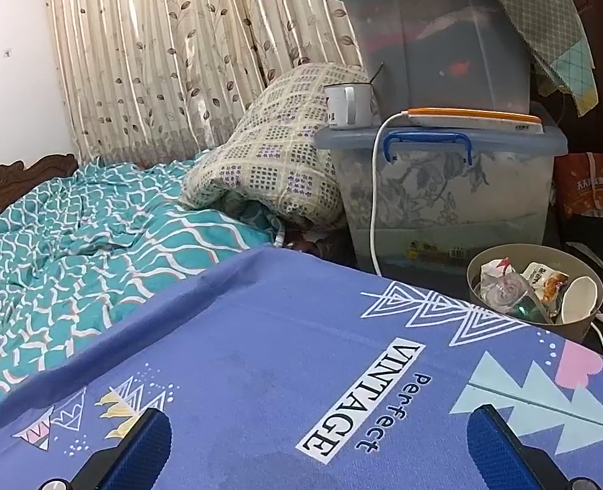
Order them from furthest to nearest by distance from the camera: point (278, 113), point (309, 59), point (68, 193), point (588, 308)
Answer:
point (68, 193), point (309, 59), point (278, 113), point (588, 308)

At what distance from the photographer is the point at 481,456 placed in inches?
3.56

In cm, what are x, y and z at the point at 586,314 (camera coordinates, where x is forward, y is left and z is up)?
(37.8, -37.4, -7.4)

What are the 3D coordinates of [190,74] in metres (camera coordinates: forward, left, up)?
(1.534, 0.507, 0.798)

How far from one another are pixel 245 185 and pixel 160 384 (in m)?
0.474

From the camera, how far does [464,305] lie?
15.93 inches

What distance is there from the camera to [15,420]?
398 mm

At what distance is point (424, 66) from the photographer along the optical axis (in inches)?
23.57

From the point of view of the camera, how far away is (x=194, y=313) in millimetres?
564

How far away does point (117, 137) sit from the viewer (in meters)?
1.945

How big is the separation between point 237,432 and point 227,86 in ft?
4.846

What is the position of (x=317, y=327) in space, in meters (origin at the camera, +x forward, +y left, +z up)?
(0.452, -0.020, -0.102)

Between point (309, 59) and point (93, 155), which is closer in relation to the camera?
point (309, 59)

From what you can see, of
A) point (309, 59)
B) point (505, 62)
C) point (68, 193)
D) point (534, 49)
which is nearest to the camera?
point (534, 49)

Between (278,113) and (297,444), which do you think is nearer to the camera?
(297,444)

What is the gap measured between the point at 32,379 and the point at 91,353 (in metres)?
0.110

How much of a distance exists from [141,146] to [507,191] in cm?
185.4

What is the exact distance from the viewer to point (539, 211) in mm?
567

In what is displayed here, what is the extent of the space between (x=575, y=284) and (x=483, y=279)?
144 mm

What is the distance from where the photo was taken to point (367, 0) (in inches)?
22.46

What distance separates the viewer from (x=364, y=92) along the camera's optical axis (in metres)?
0.640

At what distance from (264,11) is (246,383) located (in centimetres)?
137.5

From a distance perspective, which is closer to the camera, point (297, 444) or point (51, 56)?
point (297, 444)
